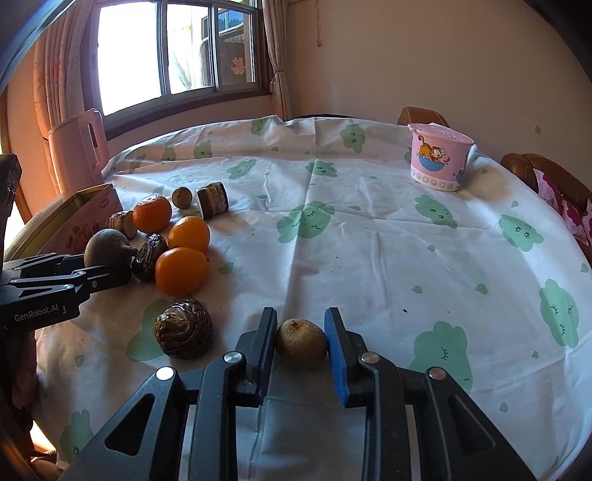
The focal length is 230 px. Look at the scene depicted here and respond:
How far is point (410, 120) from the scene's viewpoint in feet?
3.314

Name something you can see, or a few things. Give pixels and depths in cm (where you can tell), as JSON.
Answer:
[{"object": "pink cartoon cup", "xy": [438, 158], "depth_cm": 24.6}, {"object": "pink kettle", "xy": [80, 147]}, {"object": "small tan round fruit", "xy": [300, 342], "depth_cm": 9.6}]

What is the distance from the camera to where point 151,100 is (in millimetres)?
976

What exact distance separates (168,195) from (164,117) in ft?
4.341

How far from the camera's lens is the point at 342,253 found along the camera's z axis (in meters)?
0.176

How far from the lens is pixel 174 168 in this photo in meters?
0.371

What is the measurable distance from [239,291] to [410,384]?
0.119m

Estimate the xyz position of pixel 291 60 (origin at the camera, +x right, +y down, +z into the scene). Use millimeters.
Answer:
(-75, -2135, 1808)

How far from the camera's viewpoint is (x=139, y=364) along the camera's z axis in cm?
10.4

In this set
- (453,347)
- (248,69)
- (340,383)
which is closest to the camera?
(340,383)

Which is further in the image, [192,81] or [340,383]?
[192,81]

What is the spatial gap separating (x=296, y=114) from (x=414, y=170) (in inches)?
96.84

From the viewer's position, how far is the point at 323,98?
6.708 feet

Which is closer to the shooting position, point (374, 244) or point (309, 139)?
point (374, 244)

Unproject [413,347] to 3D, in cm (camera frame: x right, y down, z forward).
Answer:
(6.7, 5.4, 11.3)

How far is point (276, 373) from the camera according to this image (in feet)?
0.345

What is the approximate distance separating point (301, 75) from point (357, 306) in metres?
2.698

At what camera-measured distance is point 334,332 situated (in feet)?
0.304
